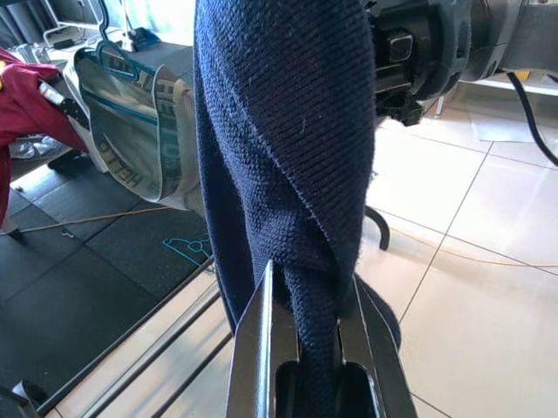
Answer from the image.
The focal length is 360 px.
> distance from camera to the spot at column 97, row 114 (cm)?
46.7 cm
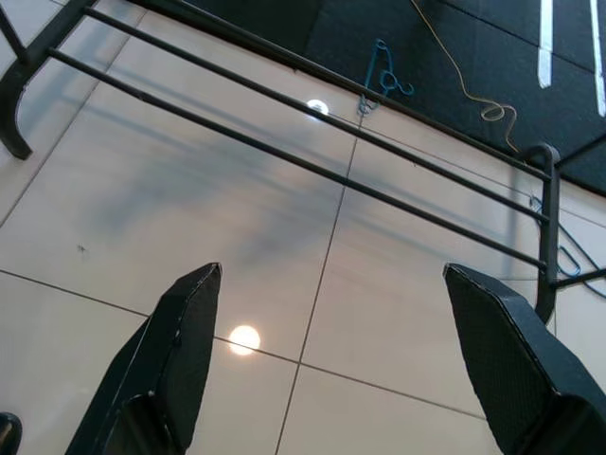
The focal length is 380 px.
> distance from camera to the spot at column 279, row 420 (cm)?
65.2 cm
